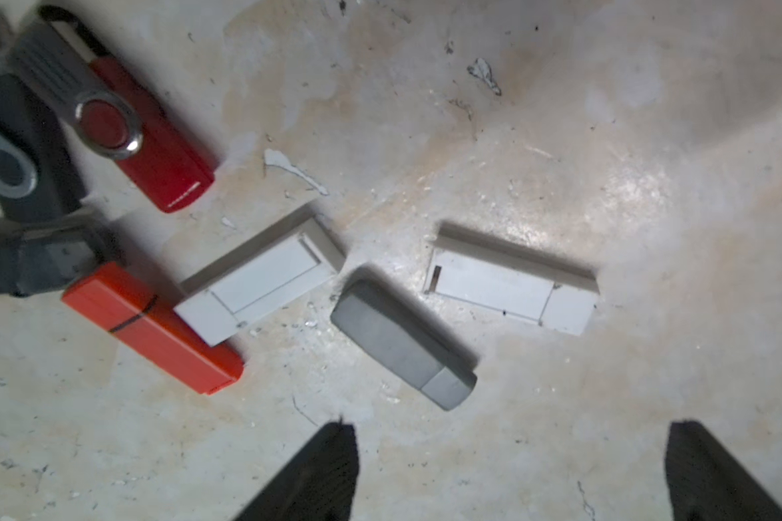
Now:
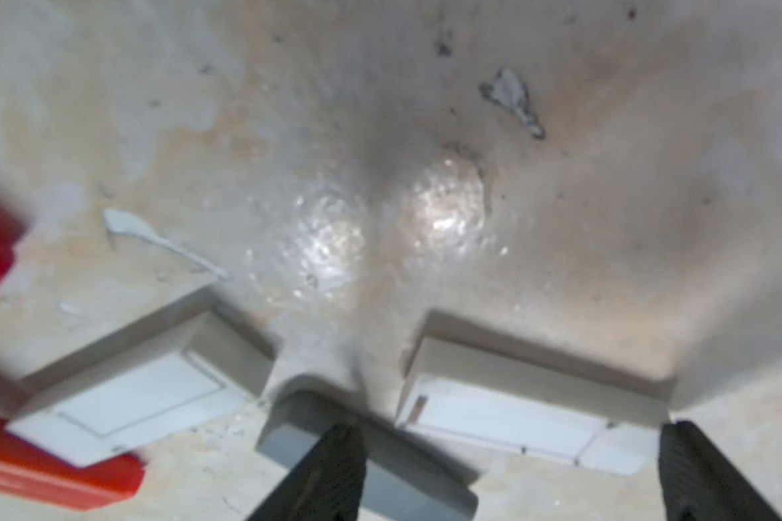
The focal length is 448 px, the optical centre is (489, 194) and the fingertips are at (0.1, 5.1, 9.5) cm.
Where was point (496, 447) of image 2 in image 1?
[486, 311]
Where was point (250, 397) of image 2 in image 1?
[332, 277]
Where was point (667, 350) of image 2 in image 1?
[590, 239]
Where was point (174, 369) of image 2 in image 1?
[290, 249]
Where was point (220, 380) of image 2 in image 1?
[317, 257]
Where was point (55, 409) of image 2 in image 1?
[209, 289]
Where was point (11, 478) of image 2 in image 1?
[172, 347]
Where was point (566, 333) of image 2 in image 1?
[526, 225]
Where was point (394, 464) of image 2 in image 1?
[418, 333]
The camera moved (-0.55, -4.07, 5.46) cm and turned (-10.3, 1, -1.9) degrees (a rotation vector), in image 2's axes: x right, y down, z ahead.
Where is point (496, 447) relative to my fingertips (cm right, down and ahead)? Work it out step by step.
Match in image 1: (486, 311)
Lens distortion: small
With the camera's turn undone = (486, 311) rotated by (10.3, -1, 1.9) degrees = (476, 228)
Parallax in y = 228 - 447 = -219 px
Pixels from centre = 228 - 194 = 34 px
Depth = (focal length × move down - pixels from centre × move ahead) / parallax = (448 × (-4.07) - 34 × 5.46) / (-219) = (-1823.36 - 185.64) / (-219) = -2009 / (-219) = 9.2 cm
Right of the camera ≈ 0.1 cm
Down from the camera ≈ 4.8 cm
From the fingertips = (right, down, depth) - fingertips = (0.1, 4.8, 9.2) - (0.1, 5.1, 9.5) = (0.0, -0.3, -0.3) cm
Would closing now pinch that exact spot? yes
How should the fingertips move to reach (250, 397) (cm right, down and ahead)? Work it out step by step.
Match in image 1: (332, 277)
Lens distortion: small
With the camera's turn undone = (332, 277) rotated by (10.3, -1, 1.9) degrees = (324, 191)
Parallax in y = 191 - 397 = -206 px
Pixels from centre = 191 - 194 = -3 px
Depth = (focal length × move down - pixels from centre × move ahead) / parallax = (448 × (-4.07) - (-3) × 5.46) / (-206) = (-1823.36 - (-16.38)) / (-206) = -1806.98 / (-206) = 8.8 cm
Right of the camera ≈ -4.7 cm
Down from the camera ≈ 3.7 cm
From the fingertips = (right, down, depth) - fingertips = (-4.7, 3.7, 8.8) - (0.1, 5.1, 9.5) = (-4.8, -1.4, -0.7) cm
Would closing now pinch that exact spot? maybe
